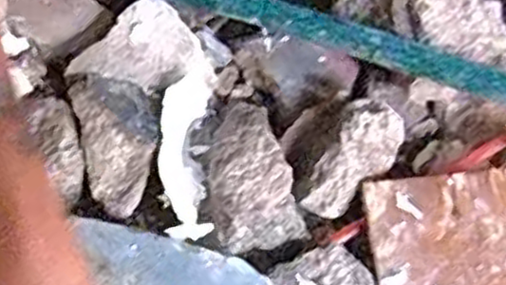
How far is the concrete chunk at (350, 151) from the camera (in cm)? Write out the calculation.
Edge pixels: (299, 206), (396, 111)
Real span: about 8.6 cm
Span in the image = sqrt((396 - 299)^2 + (206 - 111)^2) = 136 px
Focal length: about 740 px
Depth = focal length * real span / span in the image = 740 * 8.6 / 136 = 46.8 cm
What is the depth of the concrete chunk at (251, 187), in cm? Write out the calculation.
Edge pixels: (227, 105), (265, 251)
Real span: about 9.7 cm
Span in the image = sqrt((265 - 227)^2 + (251 - 105)^2) = 151 px
Depth = focal length * real span / span in the image = 740 * 9.7 / 151 = 47.5 cm
